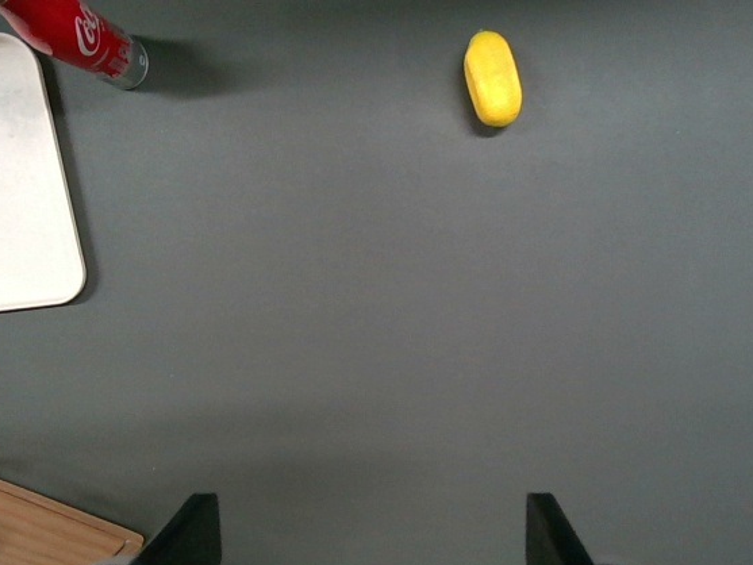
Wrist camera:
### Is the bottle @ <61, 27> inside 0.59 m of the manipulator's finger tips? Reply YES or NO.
YES

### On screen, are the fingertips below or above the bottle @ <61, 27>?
below

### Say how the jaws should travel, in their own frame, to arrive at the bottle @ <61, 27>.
left 0.251 m, up 0.249 m, forward 0.274 m

